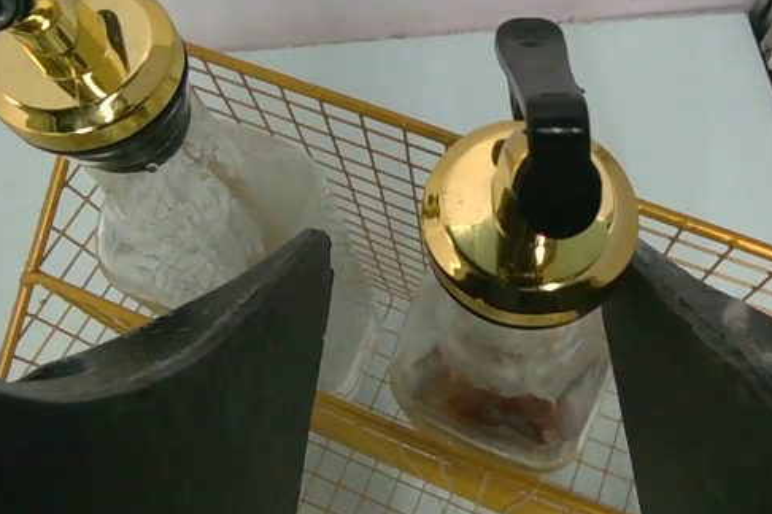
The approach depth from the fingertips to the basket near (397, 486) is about 13 mm.
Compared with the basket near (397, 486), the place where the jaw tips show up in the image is higher.
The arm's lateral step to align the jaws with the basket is 35 mm to the left.
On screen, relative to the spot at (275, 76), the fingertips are lower.
